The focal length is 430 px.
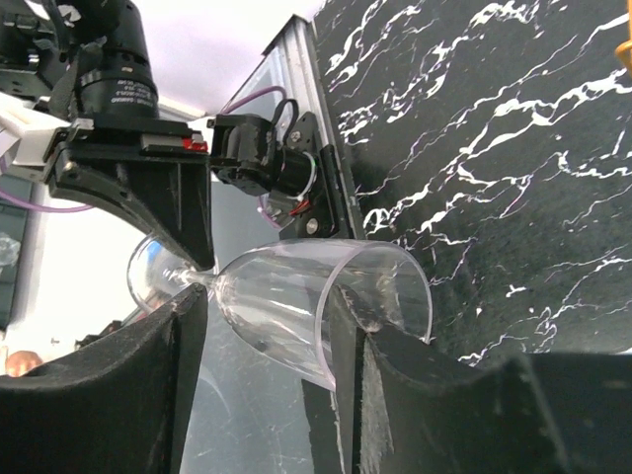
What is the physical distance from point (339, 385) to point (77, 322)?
2.278 metres

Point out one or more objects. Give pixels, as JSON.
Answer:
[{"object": "wine glass bowl", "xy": [313, 296]}]

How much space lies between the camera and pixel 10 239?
6.313 ft

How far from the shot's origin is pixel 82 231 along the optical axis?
2.205 m

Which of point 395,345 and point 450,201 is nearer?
point 395,345

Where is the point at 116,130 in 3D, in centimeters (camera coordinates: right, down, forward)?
(-12.8, -6.8, 26.6)

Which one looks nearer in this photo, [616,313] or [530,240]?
[616,313]

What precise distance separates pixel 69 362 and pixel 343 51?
23.05 inches

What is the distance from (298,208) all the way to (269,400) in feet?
0.850

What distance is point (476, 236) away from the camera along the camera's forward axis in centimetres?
38.5

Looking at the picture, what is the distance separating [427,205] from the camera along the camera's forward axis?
0.432 meters

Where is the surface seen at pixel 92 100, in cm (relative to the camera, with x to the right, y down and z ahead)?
(-15.0, -9.2, 27.7)

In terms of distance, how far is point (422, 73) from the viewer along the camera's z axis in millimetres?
468

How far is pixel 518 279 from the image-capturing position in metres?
0.349

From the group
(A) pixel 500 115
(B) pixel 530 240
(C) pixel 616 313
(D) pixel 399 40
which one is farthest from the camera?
(D) pixel 399 40

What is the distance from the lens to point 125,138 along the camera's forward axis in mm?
277

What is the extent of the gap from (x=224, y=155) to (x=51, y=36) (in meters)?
0.229

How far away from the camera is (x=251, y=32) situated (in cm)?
70.6
